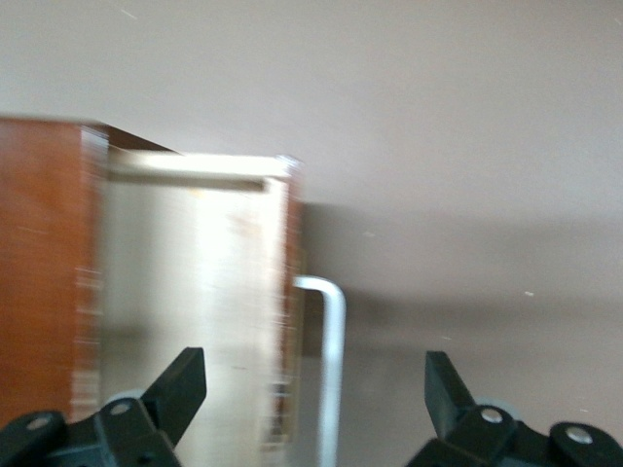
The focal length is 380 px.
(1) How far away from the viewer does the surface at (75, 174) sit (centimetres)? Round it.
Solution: Depth: 20 cm.
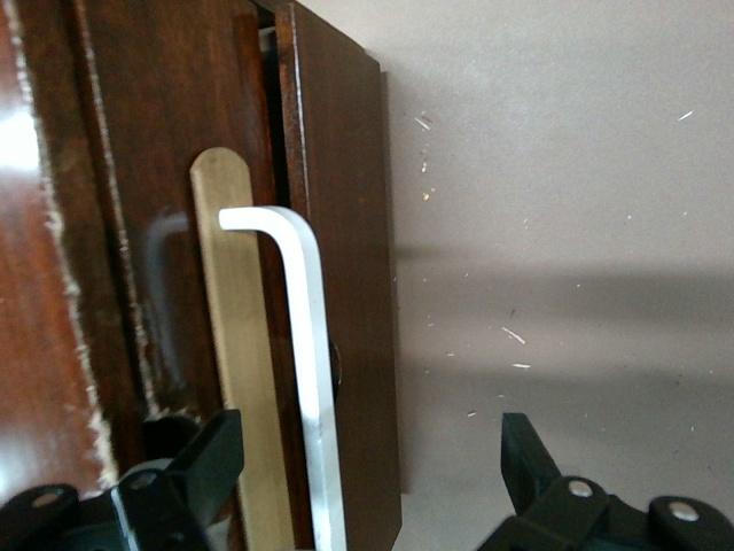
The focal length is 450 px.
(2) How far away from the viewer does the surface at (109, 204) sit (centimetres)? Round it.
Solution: Depth: 12 cm.
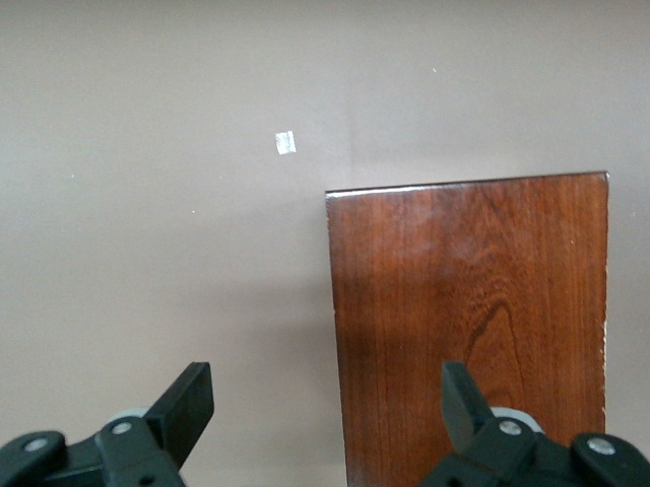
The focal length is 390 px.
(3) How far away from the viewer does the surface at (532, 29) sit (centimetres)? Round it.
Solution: Depth: 53 cm.
